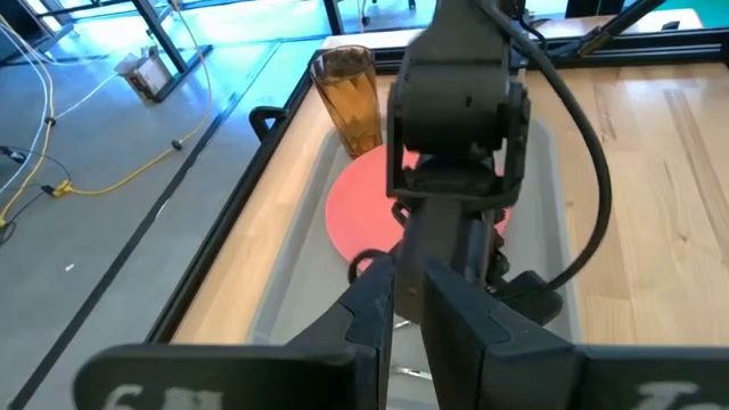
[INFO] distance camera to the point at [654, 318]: 371 mm.
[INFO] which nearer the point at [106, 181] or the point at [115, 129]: The point at [106, 181].
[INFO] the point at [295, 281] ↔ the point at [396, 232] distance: 149 mm.
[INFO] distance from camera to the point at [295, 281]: 486 mm.
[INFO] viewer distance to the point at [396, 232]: 494 mm.
